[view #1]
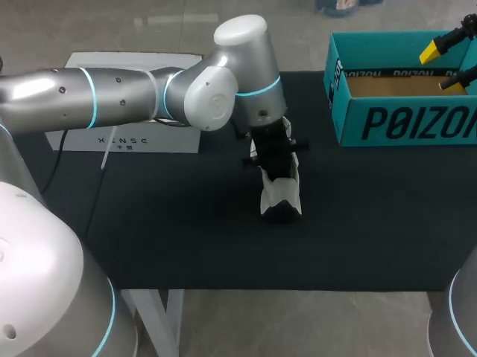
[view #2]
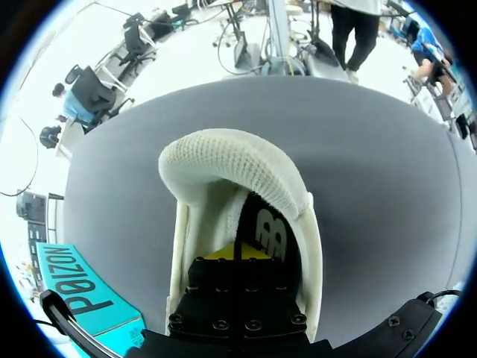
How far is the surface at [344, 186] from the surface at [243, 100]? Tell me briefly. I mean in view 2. Close to 153 mm.
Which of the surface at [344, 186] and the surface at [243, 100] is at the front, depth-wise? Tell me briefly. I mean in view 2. That would be the surface at [344, 186].
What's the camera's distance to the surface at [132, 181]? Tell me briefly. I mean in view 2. Its depth is about 199 mm.
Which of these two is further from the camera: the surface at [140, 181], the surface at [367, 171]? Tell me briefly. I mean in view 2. The surface at [140, 181] is more distant.
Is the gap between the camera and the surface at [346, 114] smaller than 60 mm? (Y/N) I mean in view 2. N
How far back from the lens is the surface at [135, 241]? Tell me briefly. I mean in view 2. The surface at [135, 241] sits about 177 mm away.
